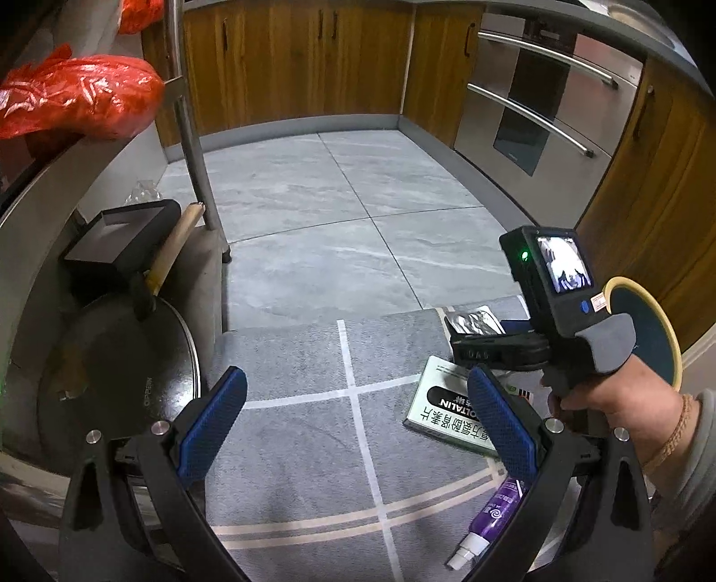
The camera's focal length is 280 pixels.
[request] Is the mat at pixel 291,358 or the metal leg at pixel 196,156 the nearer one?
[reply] The mat is nearer.
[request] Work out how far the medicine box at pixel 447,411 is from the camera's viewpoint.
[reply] The medicine box at pixel 447,411 sits about 8.8 inches away.
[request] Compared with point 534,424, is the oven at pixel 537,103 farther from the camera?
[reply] yes
